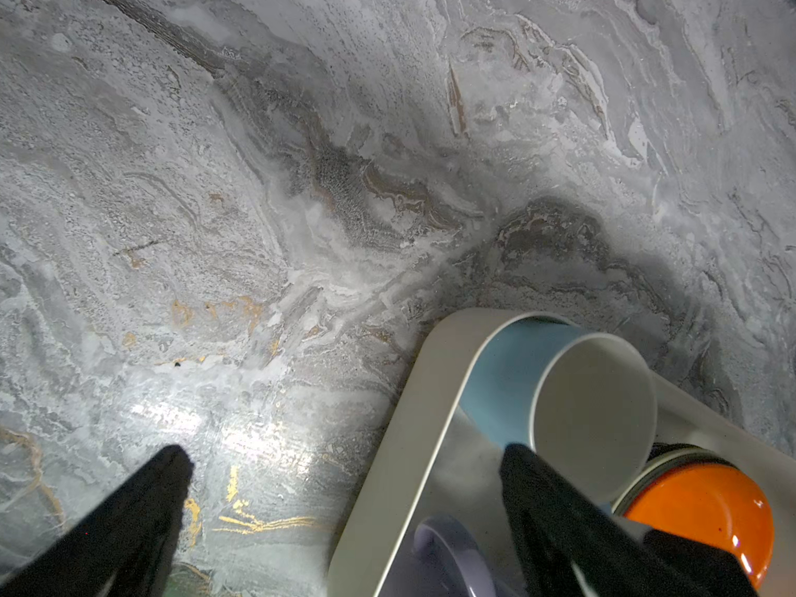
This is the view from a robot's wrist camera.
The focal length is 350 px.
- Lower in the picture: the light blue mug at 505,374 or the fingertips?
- The fingertips.
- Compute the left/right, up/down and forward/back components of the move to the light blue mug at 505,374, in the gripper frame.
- 8.7 centimetres right; 4.5 centimetres down; 8.2 centimetres forward.
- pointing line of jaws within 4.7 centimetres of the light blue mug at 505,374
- No.
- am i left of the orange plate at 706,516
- Yes.
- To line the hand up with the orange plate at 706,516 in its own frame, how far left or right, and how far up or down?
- 30.0 centimetres right; 21.6 centimetres down.
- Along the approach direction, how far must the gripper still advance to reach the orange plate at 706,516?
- 10.9 centimetres.
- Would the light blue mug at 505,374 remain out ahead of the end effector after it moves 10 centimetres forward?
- No.
